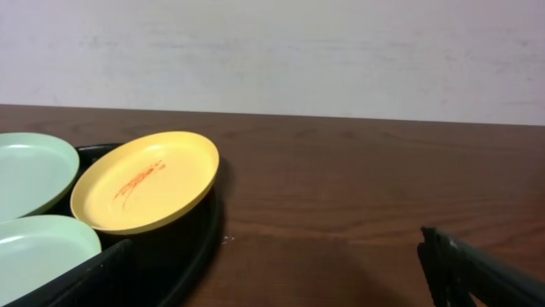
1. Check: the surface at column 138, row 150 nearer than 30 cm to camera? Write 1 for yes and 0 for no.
0
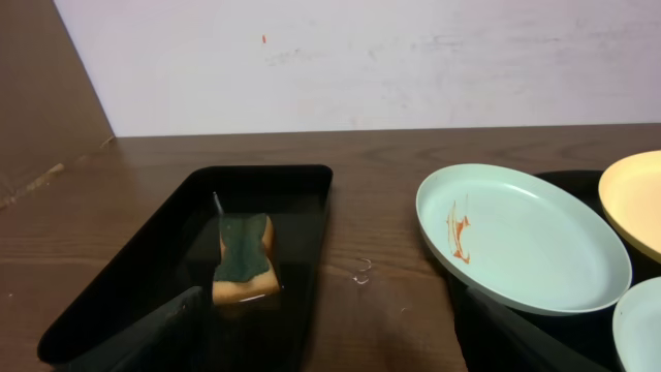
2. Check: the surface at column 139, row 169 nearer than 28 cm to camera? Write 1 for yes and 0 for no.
0
